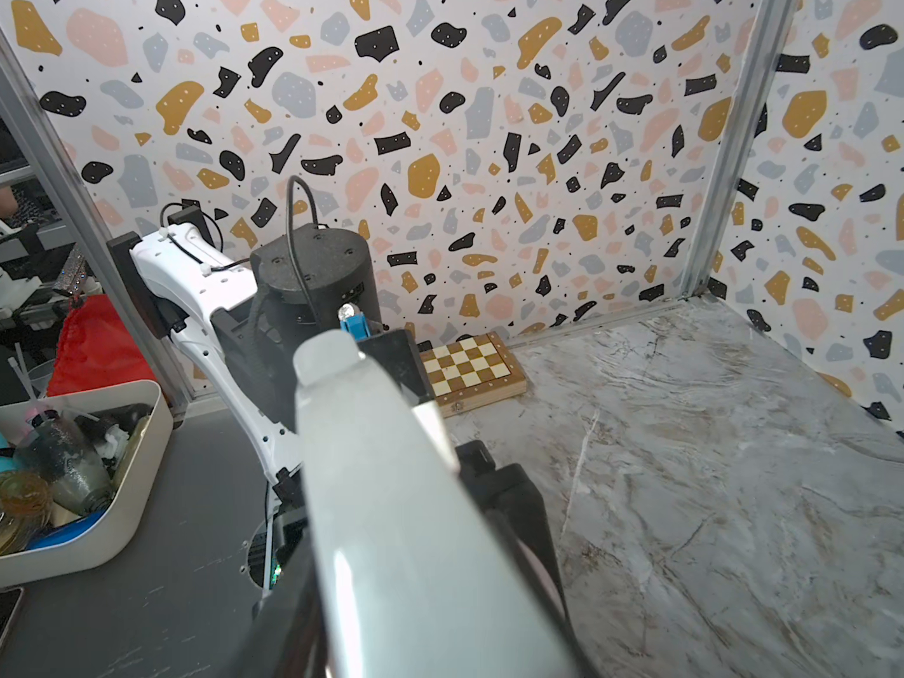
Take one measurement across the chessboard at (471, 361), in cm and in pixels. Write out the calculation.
Physical size ≈ 12.0 cm
Endpoints: (464, 338), (484, 404)
Size in pixels = √((484 − 464)² + (404 − 338)²) = 69 px
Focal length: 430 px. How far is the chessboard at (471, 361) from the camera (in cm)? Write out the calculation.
Distance from the camera = focal length × physical size / size in pixels = 430 × 12.0 / 69 = 74.8 cm
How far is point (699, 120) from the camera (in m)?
0.711
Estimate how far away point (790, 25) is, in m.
0.623
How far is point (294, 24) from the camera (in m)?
0.545
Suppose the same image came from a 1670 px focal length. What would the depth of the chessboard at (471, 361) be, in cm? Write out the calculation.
Distance from the camera = focal length × physical size / size in pixels = 1670 × 12.0 / 69 = 290.4 cm
